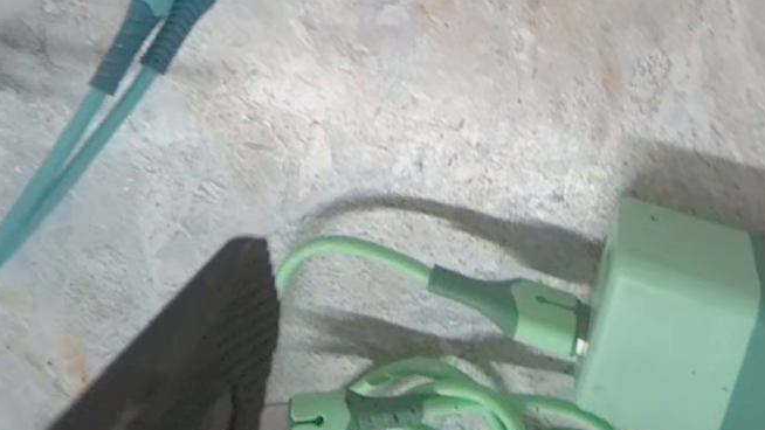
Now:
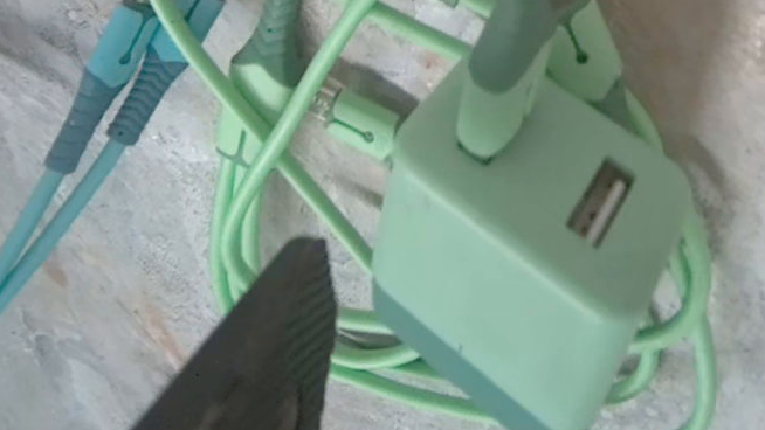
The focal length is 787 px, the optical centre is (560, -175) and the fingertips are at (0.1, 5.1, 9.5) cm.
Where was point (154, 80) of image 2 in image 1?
[186, 13]
